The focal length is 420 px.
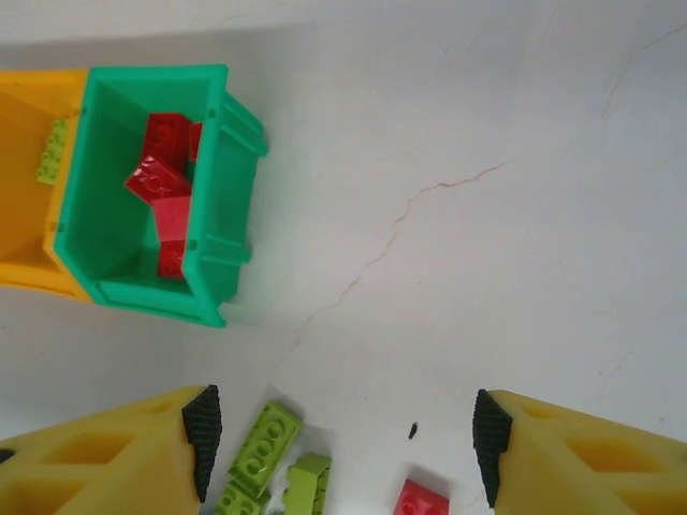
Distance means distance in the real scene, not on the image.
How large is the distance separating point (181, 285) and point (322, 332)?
0.382 ft

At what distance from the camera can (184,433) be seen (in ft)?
0.247

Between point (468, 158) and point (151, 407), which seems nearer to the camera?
point (151, 407)

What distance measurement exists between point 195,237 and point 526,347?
0.229 meters

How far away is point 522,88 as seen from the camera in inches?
11.82

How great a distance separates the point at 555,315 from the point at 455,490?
0.442ft

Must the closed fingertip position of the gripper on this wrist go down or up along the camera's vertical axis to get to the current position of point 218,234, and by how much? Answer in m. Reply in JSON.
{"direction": "up", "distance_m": 0.050}

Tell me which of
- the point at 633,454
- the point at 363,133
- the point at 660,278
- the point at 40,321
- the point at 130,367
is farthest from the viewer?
the point at 40,321

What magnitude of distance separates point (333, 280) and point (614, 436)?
0.259 metres

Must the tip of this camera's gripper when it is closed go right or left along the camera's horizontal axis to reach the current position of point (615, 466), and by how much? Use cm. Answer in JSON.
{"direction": "right", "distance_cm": 4.4}

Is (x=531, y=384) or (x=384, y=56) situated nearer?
(x=531, y=384)

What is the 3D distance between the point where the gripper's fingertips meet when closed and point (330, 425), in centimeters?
23.5

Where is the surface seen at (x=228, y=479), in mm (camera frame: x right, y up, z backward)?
(-88, -173, -327)

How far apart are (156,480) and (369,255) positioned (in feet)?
0.852

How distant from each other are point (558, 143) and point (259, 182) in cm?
22.8

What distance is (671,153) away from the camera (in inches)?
10.60

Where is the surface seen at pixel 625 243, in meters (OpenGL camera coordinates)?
(0.184, 0.009, -0.270)

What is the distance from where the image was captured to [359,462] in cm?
30.1

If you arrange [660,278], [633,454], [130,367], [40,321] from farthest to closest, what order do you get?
[40,321], [130,367], [660,278], [633,454]

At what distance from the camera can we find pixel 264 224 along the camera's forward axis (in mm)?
345

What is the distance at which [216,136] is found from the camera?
27.9 cm

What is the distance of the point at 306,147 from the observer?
34.3 cm

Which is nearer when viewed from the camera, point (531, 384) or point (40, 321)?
point (531, 384)

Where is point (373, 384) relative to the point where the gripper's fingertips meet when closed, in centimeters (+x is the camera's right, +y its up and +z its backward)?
(2.2, -5.8, -21.1)

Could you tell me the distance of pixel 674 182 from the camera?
267 millimetres

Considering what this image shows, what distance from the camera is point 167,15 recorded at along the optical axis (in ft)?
1.321

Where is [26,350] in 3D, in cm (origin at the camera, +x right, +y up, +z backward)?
(-30.3, -8.9, -40.2)
